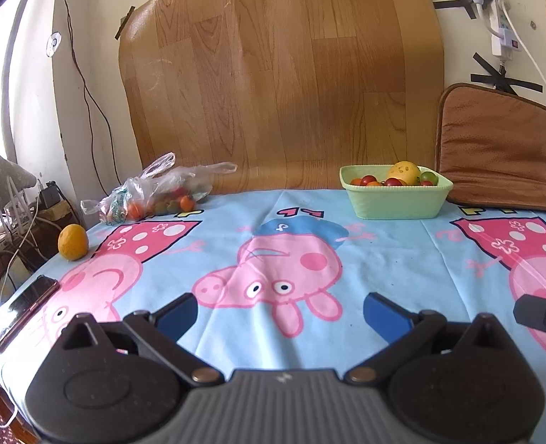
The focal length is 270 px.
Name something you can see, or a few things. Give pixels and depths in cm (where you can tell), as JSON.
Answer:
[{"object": "pale green basket", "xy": [397, 203], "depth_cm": 33.8}, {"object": "wood-pattern sheet", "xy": [277, 89], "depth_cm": 50.2}, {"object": "Peppa Pig tablecloth", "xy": [384, 260], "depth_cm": 27.0}, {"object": "yellow citrus fruit", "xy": [404, 172], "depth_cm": 41.2}, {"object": "power strip", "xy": [503, 32]}, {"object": "brown cushion", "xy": [498, 149], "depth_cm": 41.0}]

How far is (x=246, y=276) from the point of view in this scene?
277 millimetres

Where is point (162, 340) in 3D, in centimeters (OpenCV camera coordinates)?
(-3.6, 3.7, 7.3)

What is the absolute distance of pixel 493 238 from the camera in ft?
0.861

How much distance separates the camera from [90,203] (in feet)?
1.677

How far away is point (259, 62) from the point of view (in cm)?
48.4

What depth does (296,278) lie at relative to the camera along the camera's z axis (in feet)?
0.878

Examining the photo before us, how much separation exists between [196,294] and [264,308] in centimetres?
7.9

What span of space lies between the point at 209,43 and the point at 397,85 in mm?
412

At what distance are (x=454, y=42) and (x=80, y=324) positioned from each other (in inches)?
26.61

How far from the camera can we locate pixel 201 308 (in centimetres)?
24.1

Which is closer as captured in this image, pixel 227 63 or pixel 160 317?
pixel 160 317

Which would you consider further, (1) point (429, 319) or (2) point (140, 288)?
(2) point (140, 288)

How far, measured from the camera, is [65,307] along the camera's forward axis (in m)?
0.254

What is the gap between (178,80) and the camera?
0.540 metres

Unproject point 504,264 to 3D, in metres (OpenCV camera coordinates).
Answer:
(0.264, 0.045, 0.213)

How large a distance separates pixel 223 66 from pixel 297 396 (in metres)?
0.606

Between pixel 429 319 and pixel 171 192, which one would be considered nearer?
pixel 429 319
